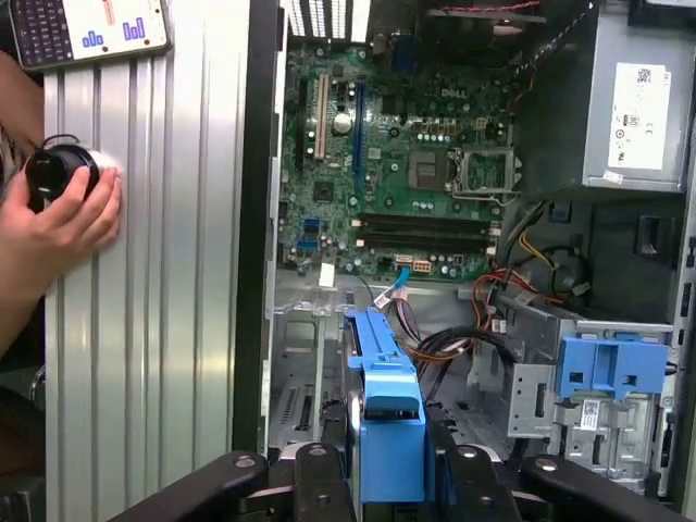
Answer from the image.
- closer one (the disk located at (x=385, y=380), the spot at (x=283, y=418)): the disk located at (x=385, y=380)
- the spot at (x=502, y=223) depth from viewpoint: 48.0cm
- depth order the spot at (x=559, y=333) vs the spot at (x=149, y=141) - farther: the spot at (x=149, y=141)
